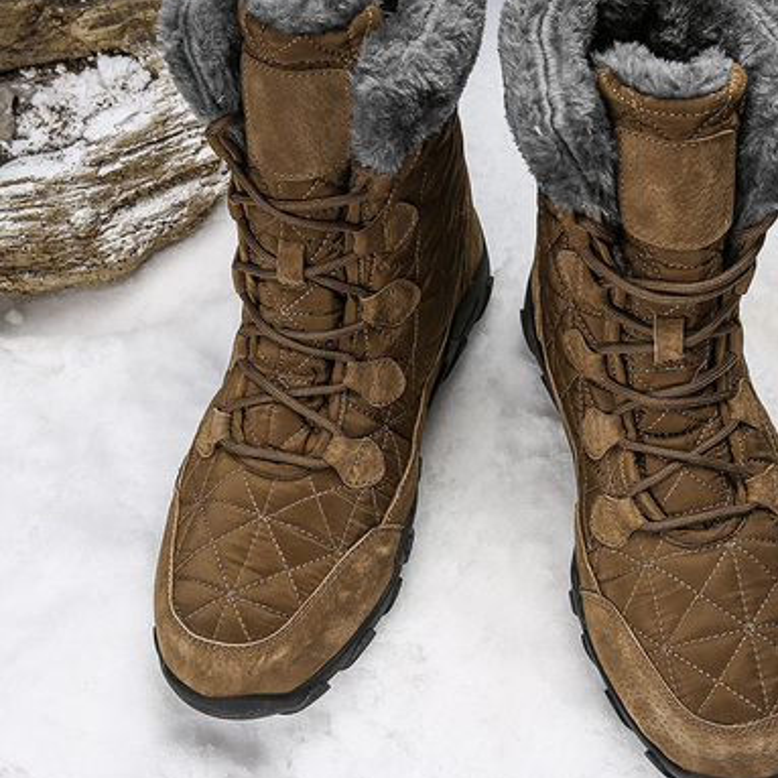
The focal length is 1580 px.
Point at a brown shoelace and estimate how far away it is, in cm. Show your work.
Pixel: (269, 271)
Opposite edges: (236, 116), (301, 466)
Apparent size = sqrt((301 - 236)^2 + (466 - 116)^2) = 356 px
Actual size: about 14.7 cm
Depth = focal length * actual size / apparent size = 1580 * 14.7 / 356 = 65.2 cm
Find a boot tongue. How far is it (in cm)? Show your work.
Pixel: (673, 232)
Opposite edges: (669, 61), (681, 508)
Apparent size = sqrt((681 - 669)^2 + (508 - 61)^2) = 447 px
Actual size: about 16.7 cm
Depth = focal length * actual size / apparent size = 1580 * 16.7 / 447 = 59.0 cm
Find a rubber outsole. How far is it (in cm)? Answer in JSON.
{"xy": [616, 699], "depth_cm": 63.7}
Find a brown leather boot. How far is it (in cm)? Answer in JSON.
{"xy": [667, 350], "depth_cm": 63.1}
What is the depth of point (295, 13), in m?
0.588
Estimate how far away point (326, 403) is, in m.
0.675
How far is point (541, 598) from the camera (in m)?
0.690
